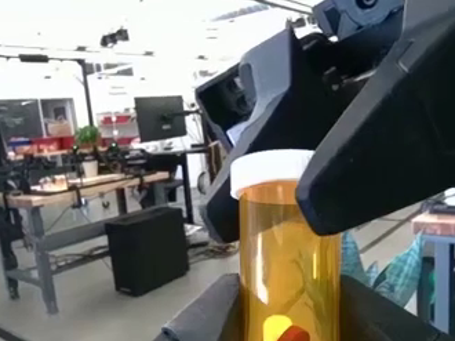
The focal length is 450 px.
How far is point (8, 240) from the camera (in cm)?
348.3
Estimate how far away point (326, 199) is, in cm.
9.3
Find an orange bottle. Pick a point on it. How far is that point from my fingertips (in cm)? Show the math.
Where the fingertips would meet: at (293, 297), depth ≈ 11.0 cm
Orange bottle: at (288, 327), depth ≈ 8.9 cm
Forward = object depth − fingertip depth = 8.9 − 11.0 = -2.1 cm
Right of the fingertips ≈ -0.3 cm
Down from the fingertips ≈ 0.2 cm
Distance = √(forward² + right² + down²) = √((-2.1)² + (-0.3)² + 0.2²) = 2.1 cm
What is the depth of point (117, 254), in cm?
347.6
